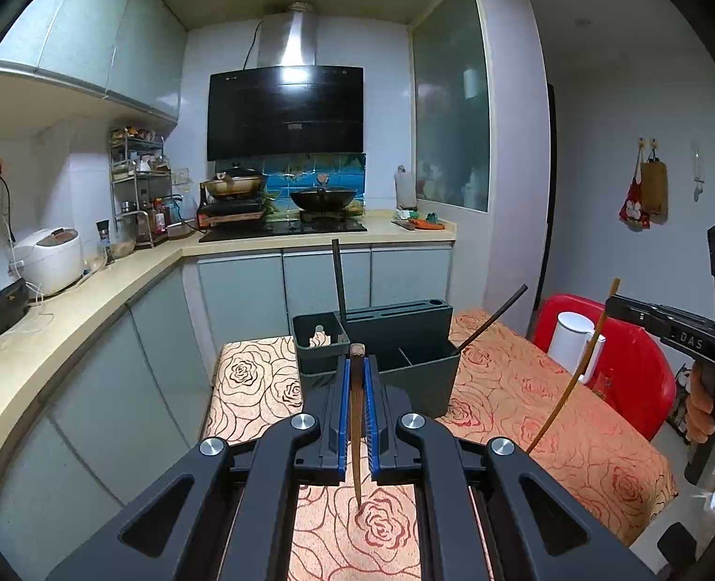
> distance from pixel (x=290, y=367) to pixel (x=290, y=187)? Report lengths in meters.
1.29
> Could you estimate how far pixel (x=297, y=459) is from the camera? Report lengths in meters.
0.06
> From this vantage point, how far off is pixel (x=290, y=367)? Report lengths in meters.
0.52
